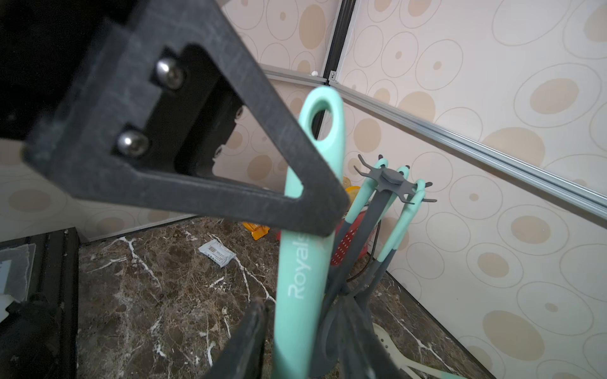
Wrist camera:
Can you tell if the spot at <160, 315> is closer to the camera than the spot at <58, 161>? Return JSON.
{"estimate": false}
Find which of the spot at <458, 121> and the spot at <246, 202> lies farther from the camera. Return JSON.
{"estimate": "spot at <458, 121>"}
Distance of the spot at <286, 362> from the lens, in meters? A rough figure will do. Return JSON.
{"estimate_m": 0.08}
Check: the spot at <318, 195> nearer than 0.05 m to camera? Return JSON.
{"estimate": false}
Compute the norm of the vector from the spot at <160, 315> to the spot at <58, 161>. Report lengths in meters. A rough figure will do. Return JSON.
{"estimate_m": 0.51}
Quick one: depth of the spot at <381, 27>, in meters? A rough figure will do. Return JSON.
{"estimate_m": 0.61}
